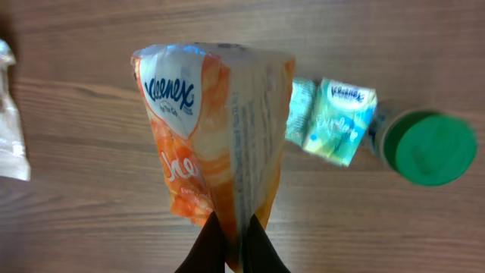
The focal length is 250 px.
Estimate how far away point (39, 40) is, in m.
0.296
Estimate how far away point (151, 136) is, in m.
0.315
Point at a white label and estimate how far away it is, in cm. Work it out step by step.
Location: (170, 69)
Edge pixels: (169, 126), (171, 52)
Size in the image = √((171 - 169)² + (126 - 52)²) = 74 px
Physical size ≈ 2.3 cm
Distance = focal length · physical size / size in the image = 250 · 2.3 / 74 = 7.8 cm
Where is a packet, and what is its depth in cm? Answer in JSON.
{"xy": [14, 164], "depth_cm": 33.6}
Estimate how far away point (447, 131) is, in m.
0.204
